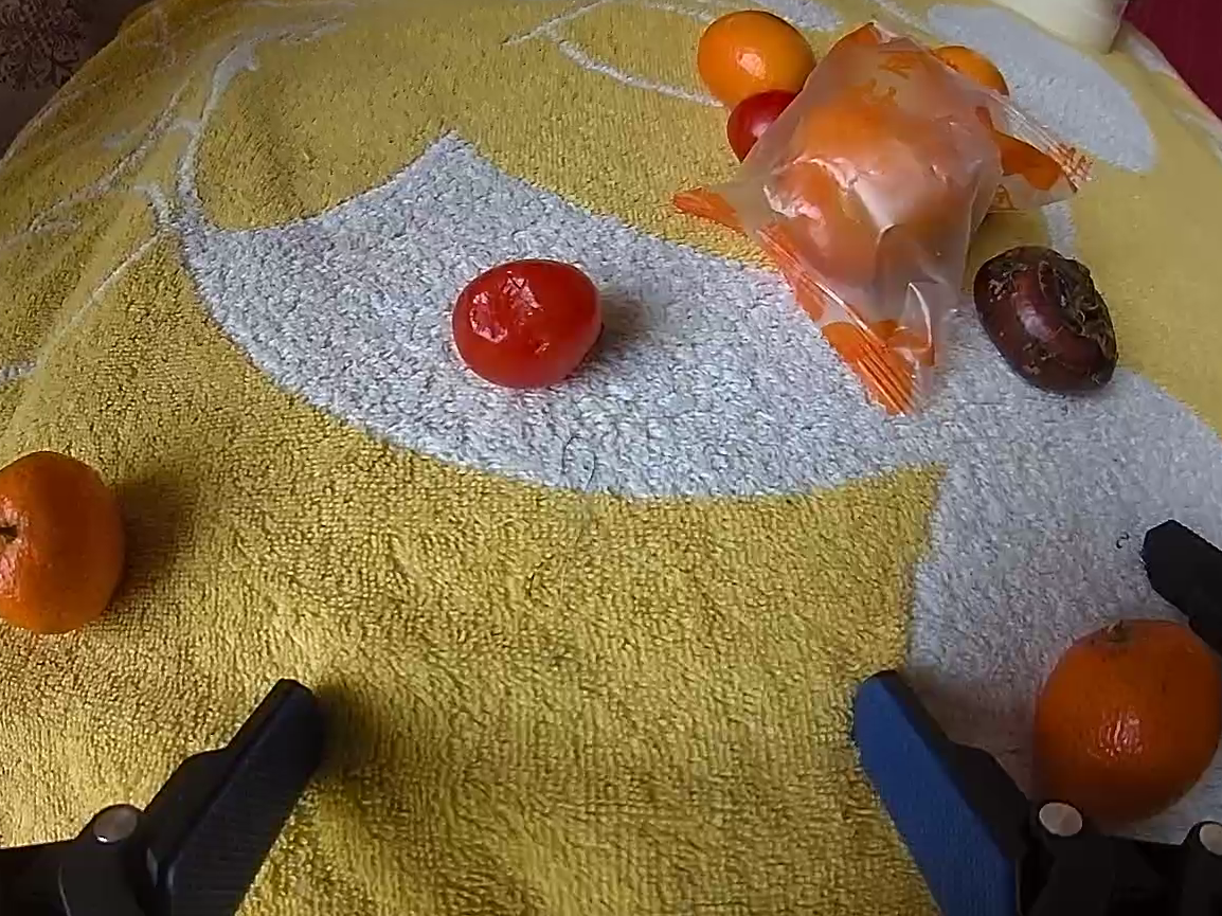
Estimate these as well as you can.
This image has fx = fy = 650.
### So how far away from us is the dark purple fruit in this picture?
12.1 cm

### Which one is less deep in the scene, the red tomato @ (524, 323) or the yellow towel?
the yellow towel

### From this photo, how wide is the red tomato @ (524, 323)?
2.9 cm

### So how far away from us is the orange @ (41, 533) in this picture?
9.6 cm

